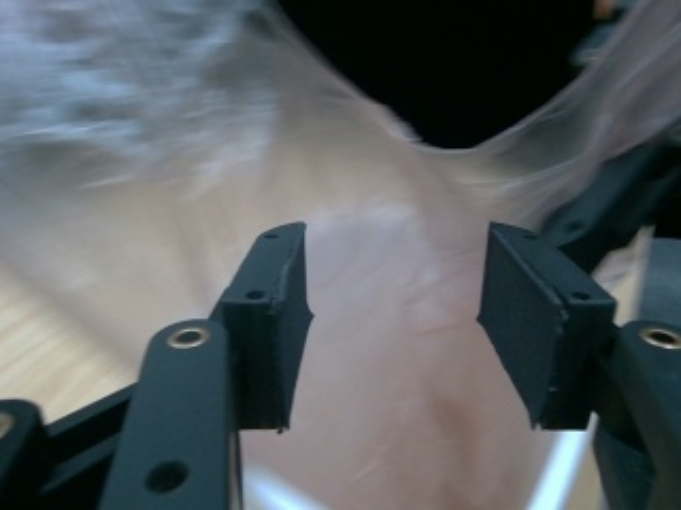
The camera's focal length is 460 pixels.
[INFO] distance from pixel (543,394) to pixel (275,417) (millimetres): 49
[INFO] viewer distance to pixel (611,60) (millimetres): 132
[INFO] pixel (275,417) distance from viewpoint (millimetres): 86
[INFO] camera-to-pixel (671,179) distance (millimetres): 117
[INFO] direct distance pixel (611,60)–pixel (45,462) (millimetres): 162
[INFO] 3D dist pixel (399,481) to pixel (679,447) (millimetres): 257
